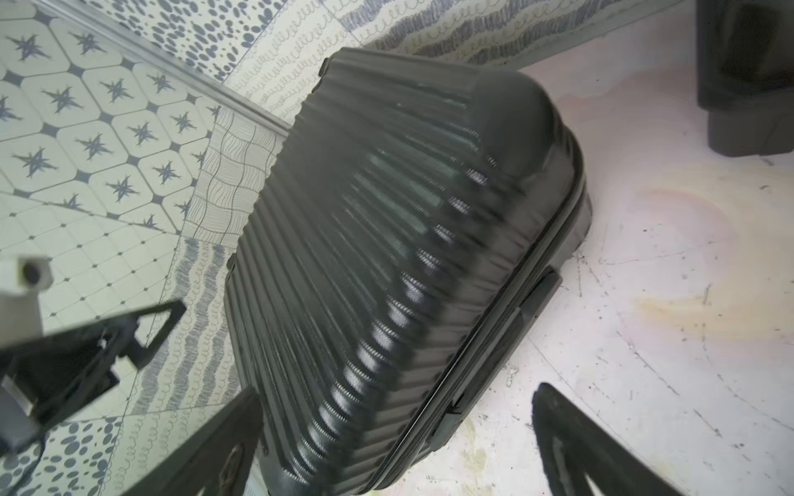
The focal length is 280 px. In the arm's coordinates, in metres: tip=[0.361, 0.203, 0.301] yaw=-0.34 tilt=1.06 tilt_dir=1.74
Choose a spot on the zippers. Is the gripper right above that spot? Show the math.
Zippers: at (454, 360)
Spot straight below the gripper: (572, 381)
Error right in the image ≈ -0.055 m
Error up in the image ≈ 0.017 m
Image right, in the arm's axes = (cos(yaw), sin(yaw)) = (cos(-0.34), sin(-0.34)) = (0.943, -0.333)
Image up, in the arm's axes = (-sin(yaw), cos(yaw)) = (0.333, 0.943)
Move = error right × image right + error up × image up = -0.055 × (0.943, -0.333) + 0.017 × (0.333, 0.943) = (-0.046, 0.034) m
Goal = tip + move = (0.361, 0.203) + (-0.046, 0.034) = (0.315, 0.237) m
Distance to move = √((-0.046)² + 0.034²) = 0.057 m
Lined up (within 0.02 m)? 0.057 ≥ 0.02, so no
